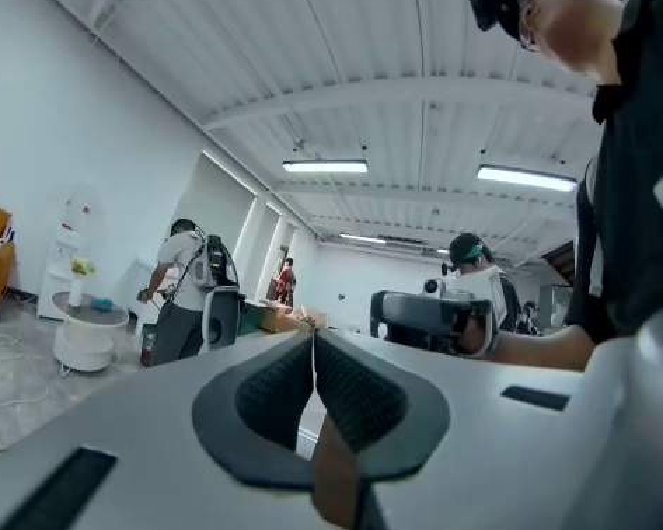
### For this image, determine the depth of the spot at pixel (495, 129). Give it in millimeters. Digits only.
1560

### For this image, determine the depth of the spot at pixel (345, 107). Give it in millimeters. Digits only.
1810

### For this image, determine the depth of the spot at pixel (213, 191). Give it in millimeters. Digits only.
2939

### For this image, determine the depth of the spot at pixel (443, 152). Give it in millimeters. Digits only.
2126

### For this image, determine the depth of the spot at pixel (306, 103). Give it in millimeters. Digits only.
1613

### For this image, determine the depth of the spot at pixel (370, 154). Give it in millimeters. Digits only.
2529

